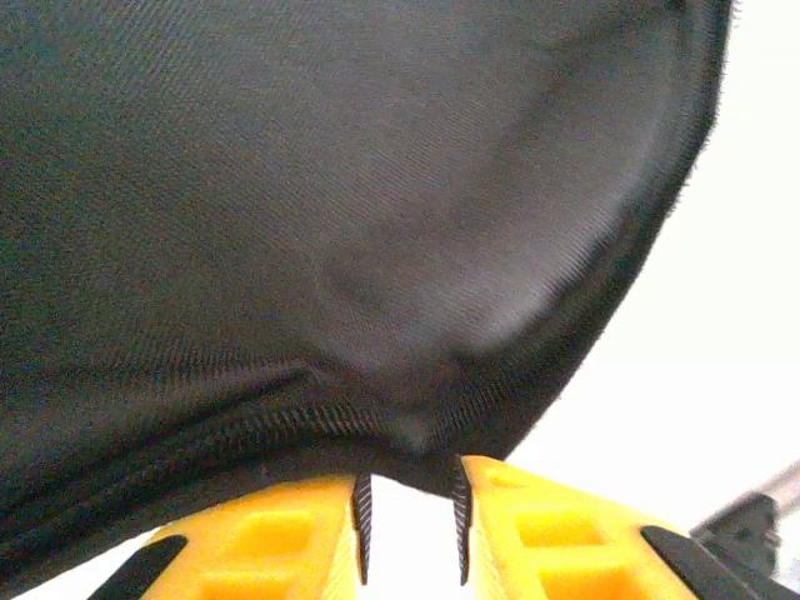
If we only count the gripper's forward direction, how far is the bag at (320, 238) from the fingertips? 2.1 in.
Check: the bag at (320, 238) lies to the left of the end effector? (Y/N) Y.
